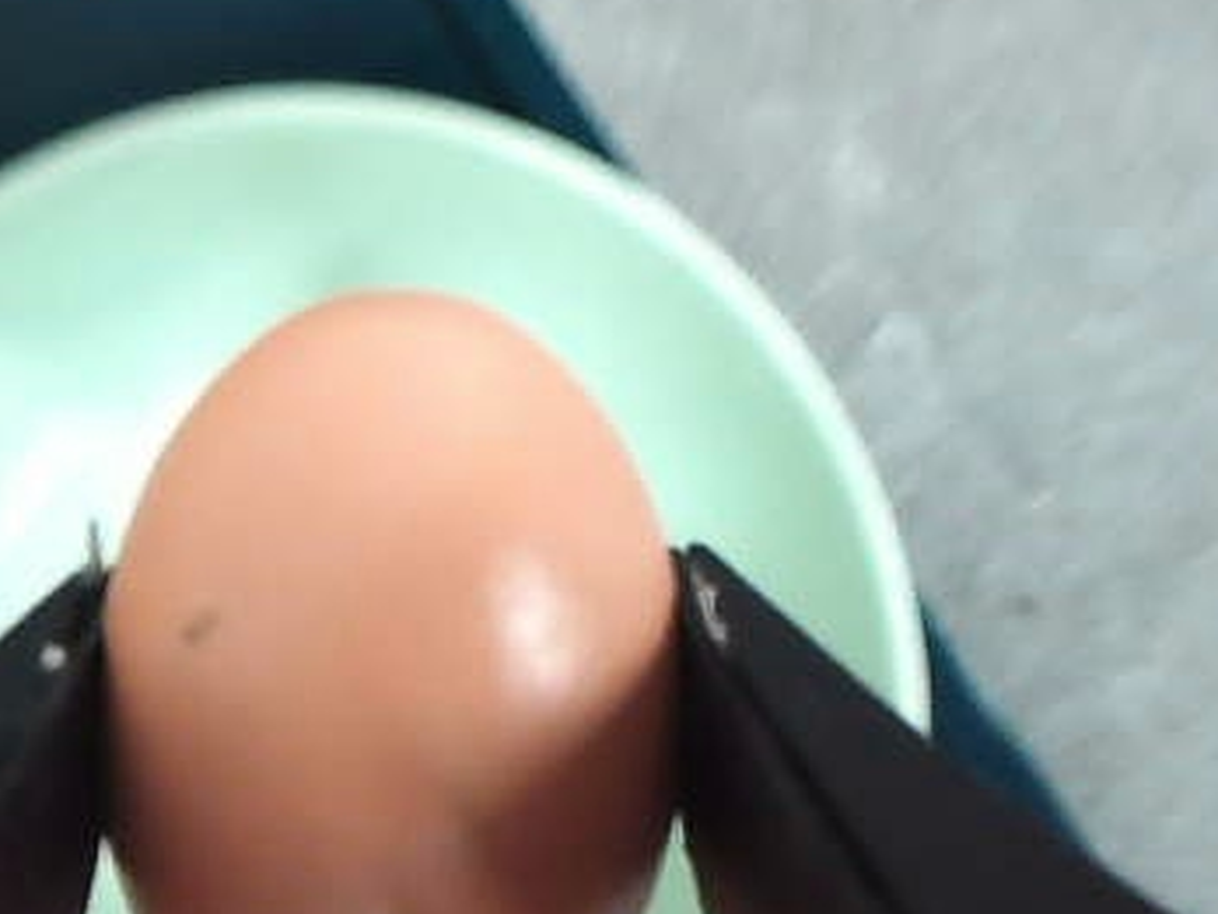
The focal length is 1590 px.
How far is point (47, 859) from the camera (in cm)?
9.9
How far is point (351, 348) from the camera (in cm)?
11.8
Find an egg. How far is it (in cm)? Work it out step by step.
Pixel: (386, 611)
Endpoints: (110, 681), (673, 681)
Size in pixels = 673 - 110 = 563 px
Real size ~ 3.9 cm
Distance from the camera = focal length * real size / size in pixels = 1590 * 3.9 / 563 = 11.0 cm
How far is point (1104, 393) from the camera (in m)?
0.27
